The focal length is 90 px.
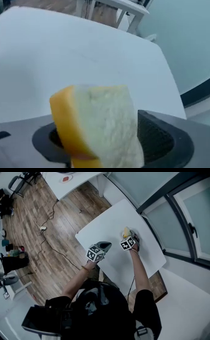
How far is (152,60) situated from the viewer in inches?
9.84

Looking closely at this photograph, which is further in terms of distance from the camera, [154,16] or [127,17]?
[127,17]

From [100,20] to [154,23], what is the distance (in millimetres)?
1168

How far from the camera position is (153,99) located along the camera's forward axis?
0.184m

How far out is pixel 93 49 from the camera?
0.203 metres

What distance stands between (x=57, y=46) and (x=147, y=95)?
221mm

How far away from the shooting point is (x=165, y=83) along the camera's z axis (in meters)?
0.221

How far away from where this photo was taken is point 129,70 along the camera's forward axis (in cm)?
20.4

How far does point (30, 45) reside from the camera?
15.7 cm

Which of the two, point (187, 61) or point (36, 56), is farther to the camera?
point (187, 61)

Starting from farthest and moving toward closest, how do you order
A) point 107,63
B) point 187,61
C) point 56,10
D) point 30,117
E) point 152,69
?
point 56,10 → point 187,61 → point 152,69 → point 107,63 → point 30,117

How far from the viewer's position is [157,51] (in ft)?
0.945

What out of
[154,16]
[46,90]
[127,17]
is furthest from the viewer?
[127,17]

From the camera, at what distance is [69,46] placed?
0.186 meters

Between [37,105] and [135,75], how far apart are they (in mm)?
195

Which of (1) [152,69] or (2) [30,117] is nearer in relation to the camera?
(2) [30,117]

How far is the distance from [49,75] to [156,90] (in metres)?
0.223

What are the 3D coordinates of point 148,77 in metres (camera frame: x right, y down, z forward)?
(0.105, -0.013, 0.211)

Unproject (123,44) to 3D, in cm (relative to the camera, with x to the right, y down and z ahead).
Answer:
(5.3, -11.2, 24.5)

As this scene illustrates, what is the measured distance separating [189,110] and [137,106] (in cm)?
63.1

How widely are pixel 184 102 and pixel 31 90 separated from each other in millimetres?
711

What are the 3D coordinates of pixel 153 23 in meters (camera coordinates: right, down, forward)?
(0.681, -0.811, 1.003)

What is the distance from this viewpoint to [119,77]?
0.186 meters
